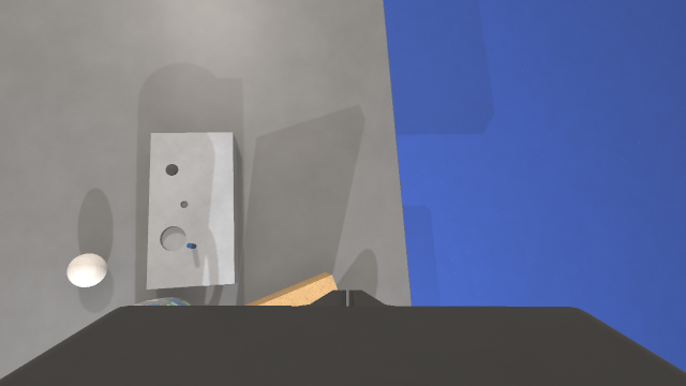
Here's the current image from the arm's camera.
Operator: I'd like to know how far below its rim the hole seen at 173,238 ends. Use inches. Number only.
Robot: 0.3
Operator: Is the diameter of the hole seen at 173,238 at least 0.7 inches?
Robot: yes
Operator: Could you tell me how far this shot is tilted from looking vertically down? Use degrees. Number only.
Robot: 13
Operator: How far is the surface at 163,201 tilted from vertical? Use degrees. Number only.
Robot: 90
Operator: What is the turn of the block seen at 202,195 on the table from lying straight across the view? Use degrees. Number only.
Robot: 86
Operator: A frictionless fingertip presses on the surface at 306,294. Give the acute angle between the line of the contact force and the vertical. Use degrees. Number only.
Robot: 1
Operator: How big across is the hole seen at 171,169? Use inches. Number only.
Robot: 0.7
